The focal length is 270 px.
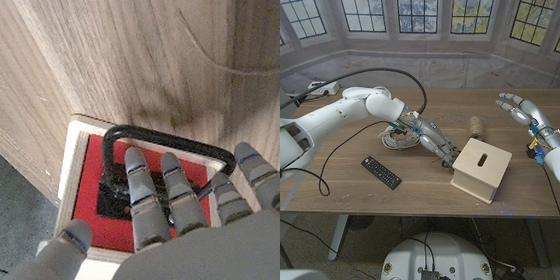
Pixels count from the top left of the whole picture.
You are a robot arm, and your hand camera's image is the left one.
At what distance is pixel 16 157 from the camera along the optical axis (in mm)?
298

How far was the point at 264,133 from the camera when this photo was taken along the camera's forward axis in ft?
0.764

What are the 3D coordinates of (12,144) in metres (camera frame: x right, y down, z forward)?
(-0.126, 0.005, 0.281)

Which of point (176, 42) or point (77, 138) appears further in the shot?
point (77, 138)

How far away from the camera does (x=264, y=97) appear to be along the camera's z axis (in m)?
0.203

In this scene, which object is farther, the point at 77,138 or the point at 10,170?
the point at 10,170

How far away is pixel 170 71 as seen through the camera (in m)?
0.195

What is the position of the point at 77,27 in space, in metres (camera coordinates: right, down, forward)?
(-0.038, -0.064, 0.177)

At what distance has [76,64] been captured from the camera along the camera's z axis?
0.199 metres

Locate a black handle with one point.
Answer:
(169, 139)

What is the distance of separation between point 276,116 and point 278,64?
50mm

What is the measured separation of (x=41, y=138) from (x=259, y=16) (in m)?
0.209

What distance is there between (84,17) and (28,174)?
0.686 ft

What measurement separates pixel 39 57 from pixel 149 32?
0.080 m

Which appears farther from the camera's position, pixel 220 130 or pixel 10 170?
pixel 10 170

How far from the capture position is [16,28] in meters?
0.183

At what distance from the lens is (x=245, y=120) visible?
22.3cm

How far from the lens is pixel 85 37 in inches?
7.19
